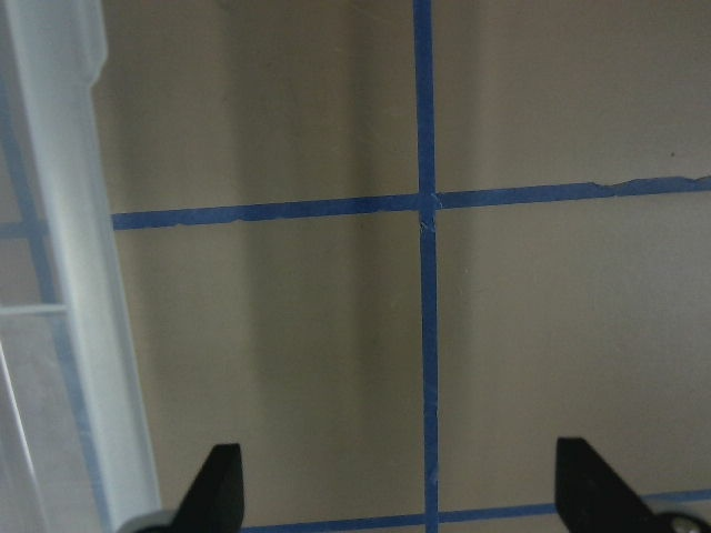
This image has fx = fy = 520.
From where the picture was taken, the point at (546, 290) is about 13 in away.
The point at (349, 265) lies at roughly 13 in from the camera.
The camera is separated from the point at (587, 474) by 5 in.
From the point at (441, 308) to the point at (374, 381) it is 3 in.
Of the point at (499, 39) and the point at (632, 353), the shallower in depth is the point at (499, 39).
The distance from the camera to the point at (441, 308) is 13 in.
The point at (374, 381) sits 14 in from the camera.
